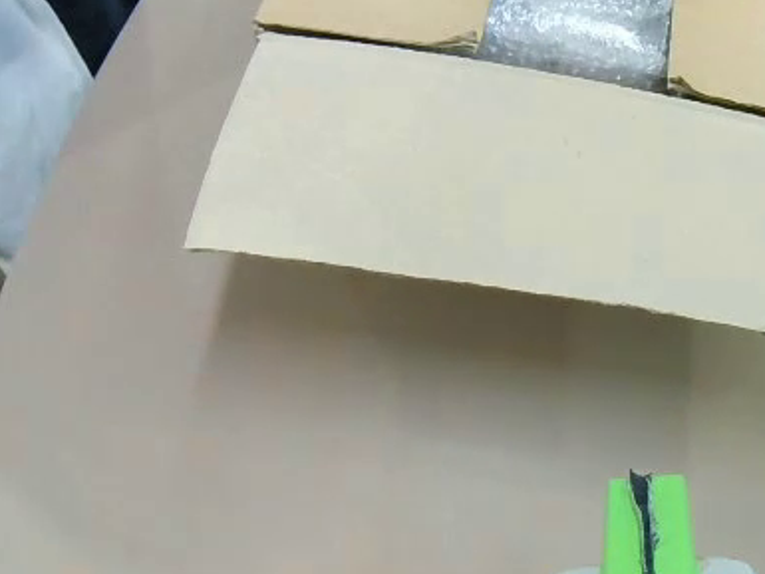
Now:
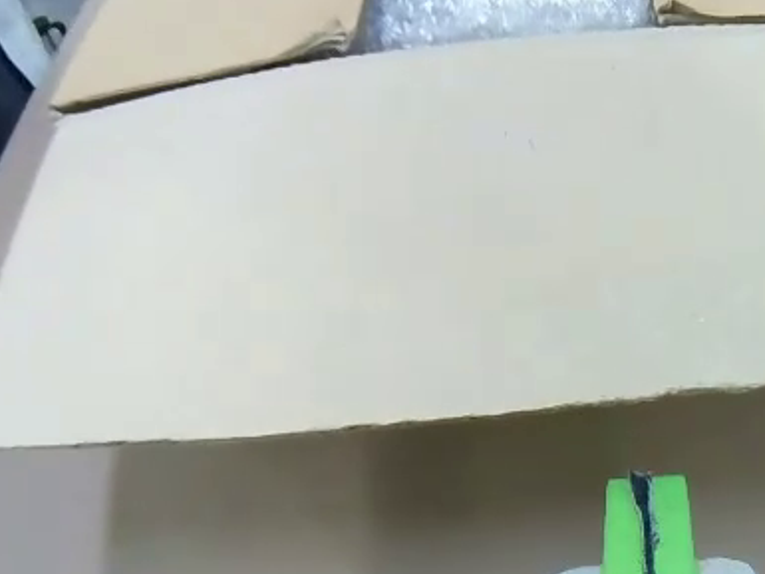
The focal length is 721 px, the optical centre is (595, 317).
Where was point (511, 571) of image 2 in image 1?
[492, 393]
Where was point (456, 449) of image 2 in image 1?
[472, 312]
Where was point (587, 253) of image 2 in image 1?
[596, 224]
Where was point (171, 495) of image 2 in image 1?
[270, 302]
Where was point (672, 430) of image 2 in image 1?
[607, 333]
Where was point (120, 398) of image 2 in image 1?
[318, 238]
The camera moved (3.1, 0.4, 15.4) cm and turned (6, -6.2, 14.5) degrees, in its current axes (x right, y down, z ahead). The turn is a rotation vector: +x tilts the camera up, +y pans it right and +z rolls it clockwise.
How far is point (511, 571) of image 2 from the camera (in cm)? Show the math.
Match in image 1: (492, 393)
Lens distortion: too large to triangulate
Estimated depth ≈ 23.3 cm
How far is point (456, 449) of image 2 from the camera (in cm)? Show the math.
Match in image 1: (472, 312)
Lens distortion: small
With the camera's turn undone = (472, 312) rotated by (-6, 6.2, -14.5) degrees = (562, 408)
Parallax in x = 562 - 456 = 106 px
Pixels from centre = 562 - 595 = -33 px
Depth = (focal length * move right - pixels from centre * move ahead) / parallax = (721 * 3.1 - (-33) * 15.4) / 106 = (2235.1 - (-508.2)) / 106 = 2743.3 / 106 = 25.9 cm
